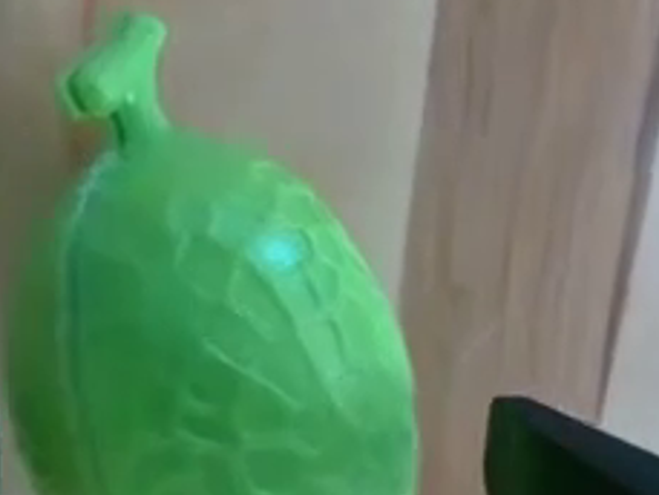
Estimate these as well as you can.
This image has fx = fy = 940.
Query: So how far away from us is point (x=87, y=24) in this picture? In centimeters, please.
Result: The camera is 12.2 centimeters from point (x=87, y=24).
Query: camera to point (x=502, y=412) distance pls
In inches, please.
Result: Around 4.3 inches.
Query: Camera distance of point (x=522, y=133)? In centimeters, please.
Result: It's about 15.5 centimeters away.
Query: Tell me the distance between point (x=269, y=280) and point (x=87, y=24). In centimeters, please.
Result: approx 4.9 centimeters
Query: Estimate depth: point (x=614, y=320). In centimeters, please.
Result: About 17.3 centimeters.
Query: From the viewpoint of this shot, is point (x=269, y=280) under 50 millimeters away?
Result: no
